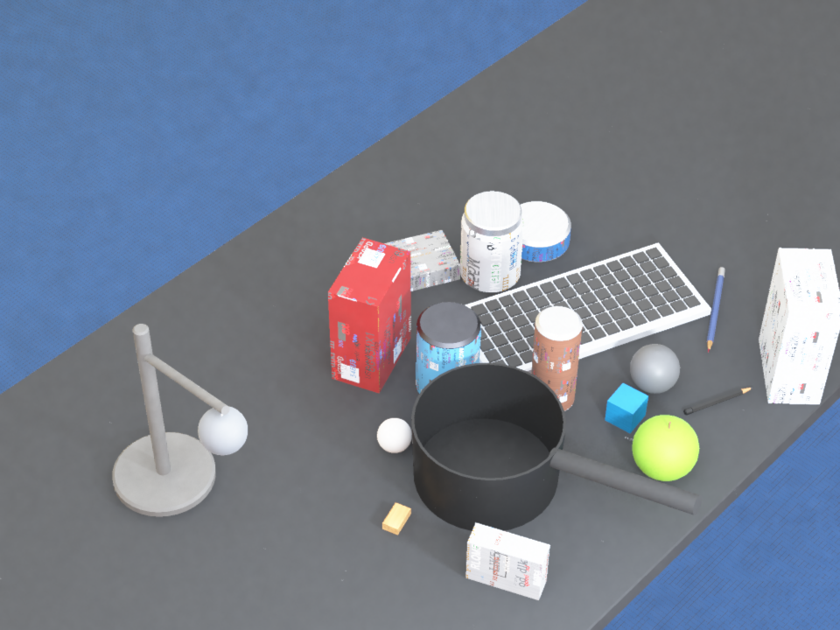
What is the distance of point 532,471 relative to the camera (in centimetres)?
180.5

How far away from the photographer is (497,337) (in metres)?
2.049

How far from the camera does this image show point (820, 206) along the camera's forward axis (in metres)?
2.241

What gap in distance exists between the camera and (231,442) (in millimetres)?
1667

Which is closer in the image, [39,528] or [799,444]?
[39,528]

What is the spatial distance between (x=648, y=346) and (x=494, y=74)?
61.2 centimetres

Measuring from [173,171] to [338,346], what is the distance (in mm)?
1802

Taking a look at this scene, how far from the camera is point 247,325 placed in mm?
2083

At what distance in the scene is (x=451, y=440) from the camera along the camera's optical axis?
6.403 ft

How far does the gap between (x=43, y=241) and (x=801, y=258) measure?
2.006m

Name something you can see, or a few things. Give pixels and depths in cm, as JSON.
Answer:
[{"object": "ball", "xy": [222, 431], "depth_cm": 166.2}, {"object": "keyboard", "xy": [601, 300], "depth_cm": 209.8}]

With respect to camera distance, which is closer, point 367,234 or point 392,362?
point 392,362

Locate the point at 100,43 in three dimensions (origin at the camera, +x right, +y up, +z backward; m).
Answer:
(-0.759, 0.645, -4.006)

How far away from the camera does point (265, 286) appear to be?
6.992 feet

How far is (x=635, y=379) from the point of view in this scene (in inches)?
78.20

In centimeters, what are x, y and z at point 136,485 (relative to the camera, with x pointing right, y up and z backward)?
(-31.7, -19.1, -189.1)

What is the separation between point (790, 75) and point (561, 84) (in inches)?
13.11

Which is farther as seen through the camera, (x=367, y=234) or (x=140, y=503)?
(x=367, y=234)
